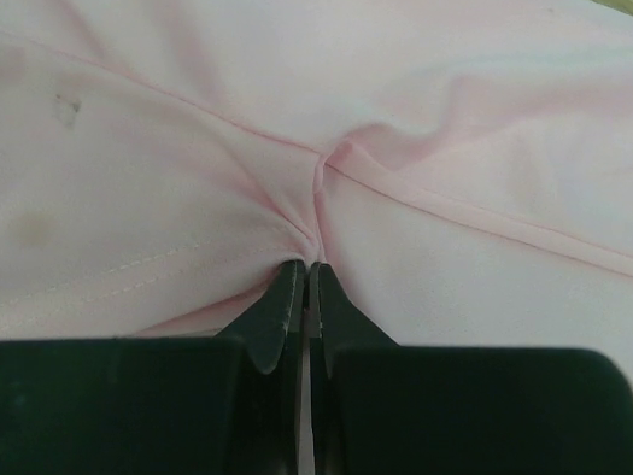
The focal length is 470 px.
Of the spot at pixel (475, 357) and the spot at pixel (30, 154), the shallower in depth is the spot at pixel (475, 357).
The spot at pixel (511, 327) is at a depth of 16cm.
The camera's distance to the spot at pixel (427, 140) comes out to 17cm.
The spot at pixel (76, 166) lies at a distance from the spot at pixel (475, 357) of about 14cm.
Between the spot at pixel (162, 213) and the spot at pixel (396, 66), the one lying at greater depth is the spot at pixel (396, 66).
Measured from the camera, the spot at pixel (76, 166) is 15cm away.
